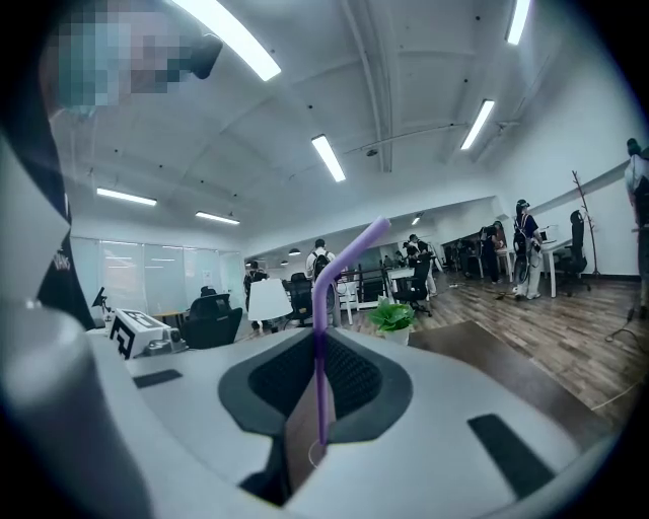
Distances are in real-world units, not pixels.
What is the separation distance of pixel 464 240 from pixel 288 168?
17.806ft

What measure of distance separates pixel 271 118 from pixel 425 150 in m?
3.407

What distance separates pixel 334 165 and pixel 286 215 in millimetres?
2771

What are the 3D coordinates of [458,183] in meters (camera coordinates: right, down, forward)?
(3.403, -1.854, 2.939)

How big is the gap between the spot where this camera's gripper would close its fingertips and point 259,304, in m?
0.633

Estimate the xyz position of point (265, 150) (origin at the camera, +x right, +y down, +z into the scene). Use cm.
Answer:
(-124.0, -220.8, 268.9)

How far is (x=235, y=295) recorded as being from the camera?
4.794 metres

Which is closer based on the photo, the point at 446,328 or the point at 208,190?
the point at 446,328

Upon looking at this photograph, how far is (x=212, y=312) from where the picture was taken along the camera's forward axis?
0.848 m

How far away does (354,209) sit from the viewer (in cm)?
396.8

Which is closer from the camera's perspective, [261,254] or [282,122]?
[282,122]

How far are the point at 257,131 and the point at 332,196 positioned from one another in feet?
8.270

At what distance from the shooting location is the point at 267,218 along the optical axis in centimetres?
502.0

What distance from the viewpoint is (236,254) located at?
17.053 feet

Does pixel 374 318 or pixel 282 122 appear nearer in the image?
pixel 374 318

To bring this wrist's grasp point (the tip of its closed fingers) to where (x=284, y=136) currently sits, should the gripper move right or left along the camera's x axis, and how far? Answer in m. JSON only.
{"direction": "left", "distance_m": 0.764}

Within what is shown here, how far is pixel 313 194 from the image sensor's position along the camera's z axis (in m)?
4.369

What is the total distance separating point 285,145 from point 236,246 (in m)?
4.042

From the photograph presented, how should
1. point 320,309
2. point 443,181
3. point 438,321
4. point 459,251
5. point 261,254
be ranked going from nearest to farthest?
point 320,309, point 438,321, point 443,181, point 459,251, point 261,254

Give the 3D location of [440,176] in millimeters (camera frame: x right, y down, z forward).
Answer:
(2980, -2063, 3133)

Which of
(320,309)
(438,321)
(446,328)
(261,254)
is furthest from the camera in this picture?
(261,254)

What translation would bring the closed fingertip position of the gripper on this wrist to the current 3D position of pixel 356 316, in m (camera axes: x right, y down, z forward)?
(0.680, 1.231, 3.009)

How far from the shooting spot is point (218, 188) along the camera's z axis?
3.453 meters

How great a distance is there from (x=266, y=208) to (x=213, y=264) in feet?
8.388

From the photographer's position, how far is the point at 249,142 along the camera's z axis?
2387 mm

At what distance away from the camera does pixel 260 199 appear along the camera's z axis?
4471 mm

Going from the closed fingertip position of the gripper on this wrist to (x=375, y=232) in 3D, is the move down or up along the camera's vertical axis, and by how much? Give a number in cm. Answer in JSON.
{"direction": "up", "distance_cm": 6.9}
